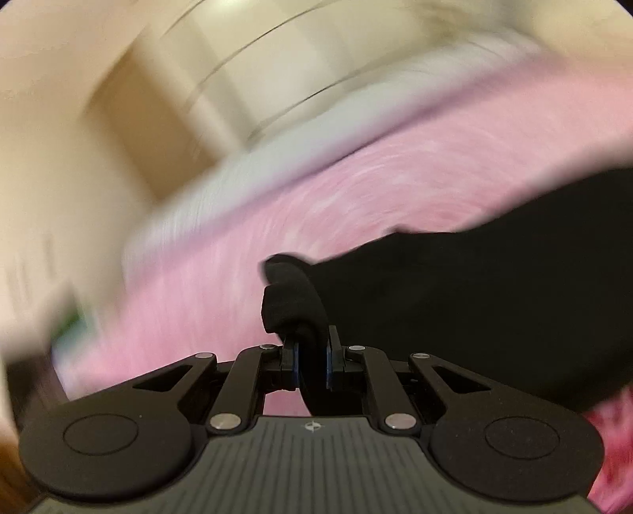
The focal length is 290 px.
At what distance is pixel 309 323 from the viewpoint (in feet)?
0.411

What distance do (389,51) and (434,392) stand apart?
222.5 cm

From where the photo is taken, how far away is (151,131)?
2.006m

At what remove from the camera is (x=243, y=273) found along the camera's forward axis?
1.749ft

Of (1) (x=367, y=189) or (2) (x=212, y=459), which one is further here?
(1) (x=367, y=189)

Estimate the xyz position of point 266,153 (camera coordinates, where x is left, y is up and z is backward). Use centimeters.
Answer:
(16.8, 39.0, -95.2)

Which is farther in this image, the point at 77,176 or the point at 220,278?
the point at 77,176

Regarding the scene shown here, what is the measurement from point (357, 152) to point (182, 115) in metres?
1.840

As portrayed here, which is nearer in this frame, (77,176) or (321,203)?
(321,203)

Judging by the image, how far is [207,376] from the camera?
8.0 centimetres

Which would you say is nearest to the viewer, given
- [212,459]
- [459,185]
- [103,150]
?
[212,459]

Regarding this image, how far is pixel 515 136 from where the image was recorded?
17.83 inches

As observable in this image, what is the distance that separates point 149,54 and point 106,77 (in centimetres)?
48.2

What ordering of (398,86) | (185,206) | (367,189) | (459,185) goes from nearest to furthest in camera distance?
(459,185), (367,189), (398,86), (185,206)

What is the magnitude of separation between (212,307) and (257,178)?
582 mm

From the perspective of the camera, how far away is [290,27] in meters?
1.545

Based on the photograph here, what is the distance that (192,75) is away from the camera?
1.749m

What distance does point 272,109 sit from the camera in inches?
75.73

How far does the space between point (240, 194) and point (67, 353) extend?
772 millimetres

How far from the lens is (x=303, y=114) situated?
1.937 m

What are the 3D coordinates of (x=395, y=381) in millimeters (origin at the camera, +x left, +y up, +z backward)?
(-22, -31, -76)

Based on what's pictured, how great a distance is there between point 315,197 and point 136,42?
7.582 feet

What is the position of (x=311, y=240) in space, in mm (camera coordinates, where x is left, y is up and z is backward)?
(7, 48, -508)
